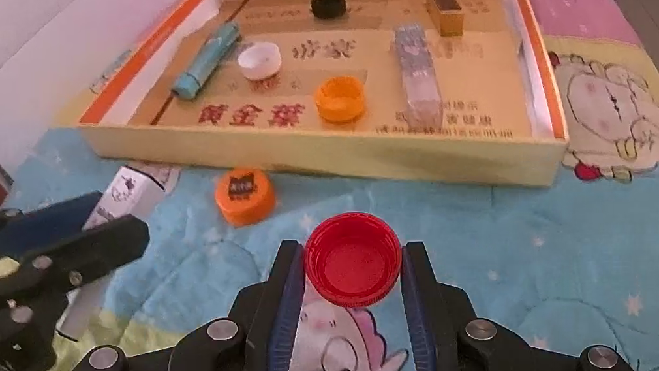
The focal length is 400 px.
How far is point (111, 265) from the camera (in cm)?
12.3
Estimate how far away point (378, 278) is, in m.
0.121
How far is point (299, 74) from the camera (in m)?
0.275
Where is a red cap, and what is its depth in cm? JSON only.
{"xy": [353, 253], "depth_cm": 12.7}
